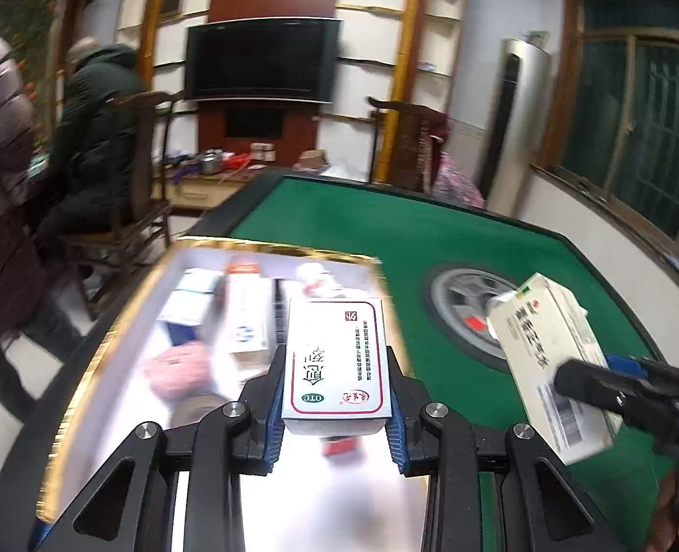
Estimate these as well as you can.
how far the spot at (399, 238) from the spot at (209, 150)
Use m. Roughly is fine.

It comes to 2.08 m.

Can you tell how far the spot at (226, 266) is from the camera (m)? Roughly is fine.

Around 0.31 m.

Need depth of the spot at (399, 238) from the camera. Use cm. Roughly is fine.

50 cm from the camera.

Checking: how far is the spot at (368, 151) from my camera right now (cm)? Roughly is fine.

The depth is 217 cm.

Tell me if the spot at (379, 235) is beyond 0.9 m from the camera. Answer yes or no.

No.

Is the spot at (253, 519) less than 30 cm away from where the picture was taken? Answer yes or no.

Yes.

